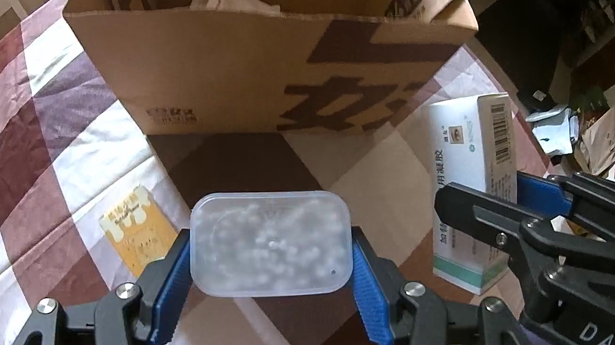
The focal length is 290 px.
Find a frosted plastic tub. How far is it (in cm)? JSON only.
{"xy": [270, 243], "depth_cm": 10.2}
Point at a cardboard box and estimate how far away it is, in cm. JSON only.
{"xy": [274, 31], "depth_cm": 12.0}
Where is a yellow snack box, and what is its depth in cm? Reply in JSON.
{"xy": [137, 236], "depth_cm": 18.8}
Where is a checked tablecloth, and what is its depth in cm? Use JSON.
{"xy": [43, 144], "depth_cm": 24.5}
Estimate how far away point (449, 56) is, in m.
0.15
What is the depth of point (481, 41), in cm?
141.9
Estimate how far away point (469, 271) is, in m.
0.10
